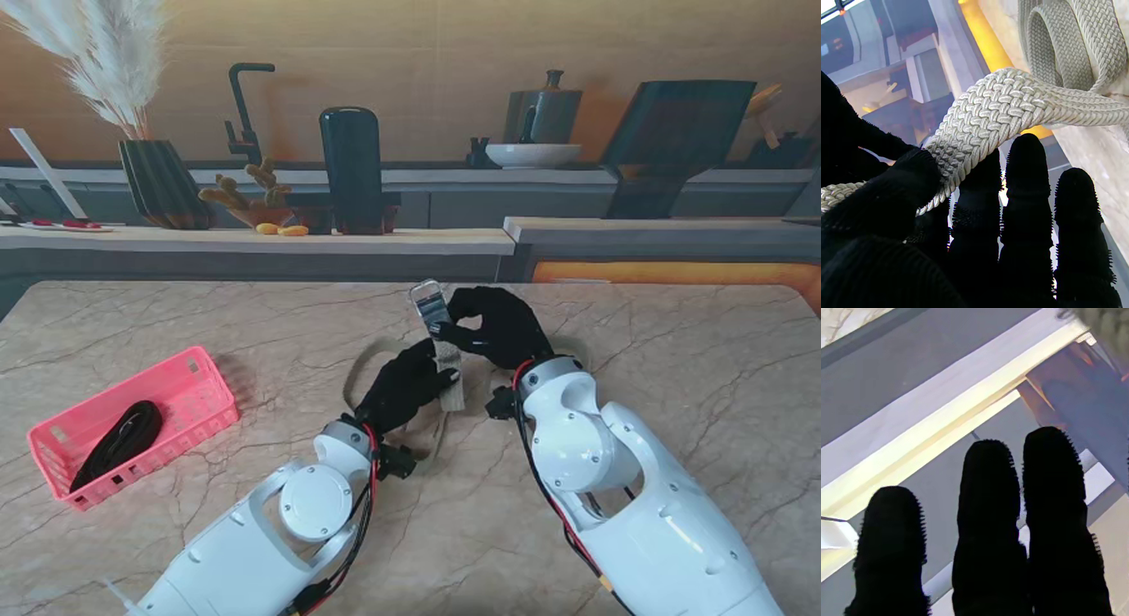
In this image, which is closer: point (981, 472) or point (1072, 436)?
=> point (981, 472)
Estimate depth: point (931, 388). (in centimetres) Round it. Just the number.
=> 42
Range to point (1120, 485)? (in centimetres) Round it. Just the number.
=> 39
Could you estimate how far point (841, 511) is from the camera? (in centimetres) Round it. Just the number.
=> 39
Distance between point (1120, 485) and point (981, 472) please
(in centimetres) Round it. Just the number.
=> 32
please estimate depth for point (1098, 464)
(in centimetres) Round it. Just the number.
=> 40
